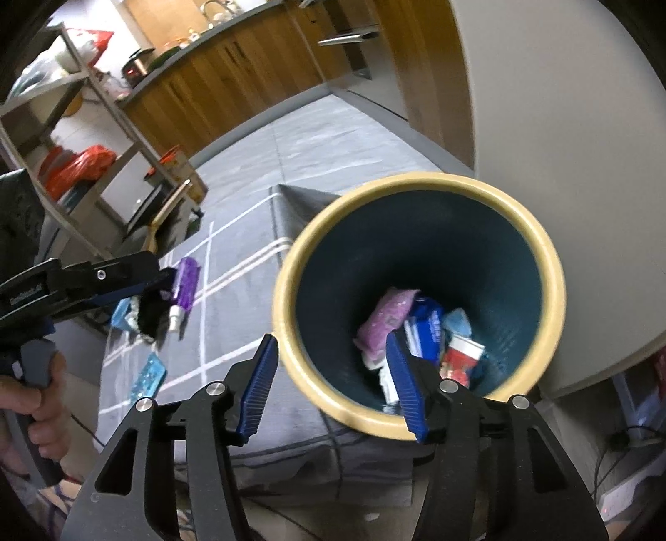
pixel of the pink packet = [387, 316]
camera range to pixel [412, 394] = 8 centimetres
